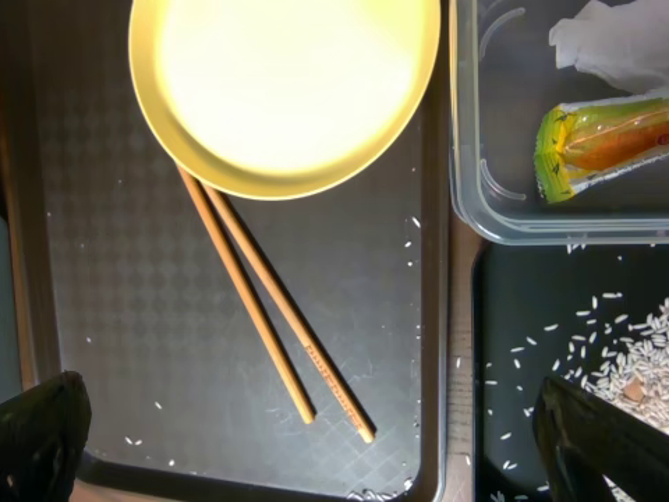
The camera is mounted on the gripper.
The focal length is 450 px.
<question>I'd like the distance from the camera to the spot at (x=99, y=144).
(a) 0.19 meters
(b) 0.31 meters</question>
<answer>b</answer>
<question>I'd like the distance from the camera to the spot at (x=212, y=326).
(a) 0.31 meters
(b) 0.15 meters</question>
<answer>a</answer>
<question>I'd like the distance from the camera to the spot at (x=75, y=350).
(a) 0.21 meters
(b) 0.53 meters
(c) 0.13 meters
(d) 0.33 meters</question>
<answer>d</answer>
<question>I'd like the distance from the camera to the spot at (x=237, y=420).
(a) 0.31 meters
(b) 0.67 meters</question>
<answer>a</answer>
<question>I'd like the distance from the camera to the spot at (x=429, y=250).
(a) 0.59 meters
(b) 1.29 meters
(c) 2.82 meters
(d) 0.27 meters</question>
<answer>d</answer>
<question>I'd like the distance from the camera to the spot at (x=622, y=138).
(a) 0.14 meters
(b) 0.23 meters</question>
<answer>b</answer>
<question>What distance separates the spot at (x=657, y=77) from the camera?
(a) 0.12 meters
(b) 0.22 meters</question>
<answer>b</answer>
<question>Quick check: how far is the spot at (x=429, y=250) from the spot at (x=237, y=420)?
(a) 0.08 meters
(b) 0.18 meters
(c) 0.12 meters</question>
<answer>b</answer>
